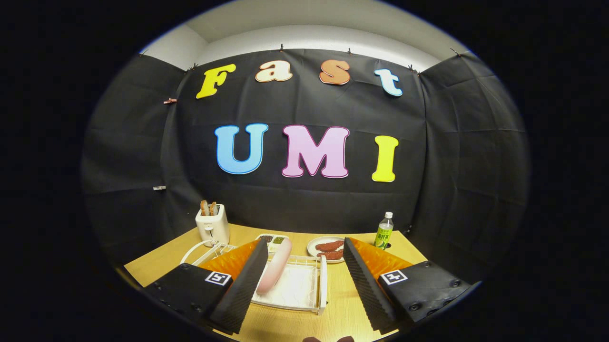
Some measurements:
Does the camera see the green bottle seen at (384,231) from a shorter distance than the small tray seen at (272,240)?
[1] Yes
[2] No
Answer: [1] Yes
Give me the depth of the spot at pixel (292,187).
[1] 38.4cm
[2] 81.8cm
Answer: [2] 81.8cm
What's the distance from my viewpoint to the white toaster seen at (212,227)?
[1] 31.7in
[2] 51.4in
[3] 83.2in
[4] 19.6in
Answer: [4] 19.6in
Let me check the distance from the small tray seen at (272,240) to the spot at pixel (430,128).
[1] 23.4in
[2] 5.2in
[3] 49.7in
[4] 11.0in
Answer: [3] 49.7in
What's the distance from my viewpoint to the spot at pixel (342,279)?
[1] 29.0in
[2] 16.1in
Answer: [2] 16.1in
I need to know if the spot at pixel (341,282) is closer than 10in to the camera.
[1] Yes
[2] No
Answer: [2] No
